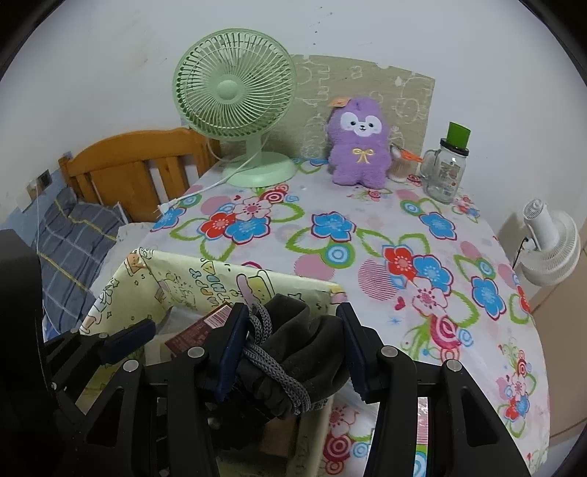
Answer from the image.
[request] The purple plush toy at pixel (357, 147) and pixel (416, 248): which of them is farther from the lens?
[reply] purple plush toy at pixel (357, 147)
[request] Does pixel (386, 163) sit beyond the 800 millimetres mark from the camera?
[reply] No
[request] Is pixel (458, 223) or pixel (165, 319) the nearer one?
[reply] pixel (165, 319)
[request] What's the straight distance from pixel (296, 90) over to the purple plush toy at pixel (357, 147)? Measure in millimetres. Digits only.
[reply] 222
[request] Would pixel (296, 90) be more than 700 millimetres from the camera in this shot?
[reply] No
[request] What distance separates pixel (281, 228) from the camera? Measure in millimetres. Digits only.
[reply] 358
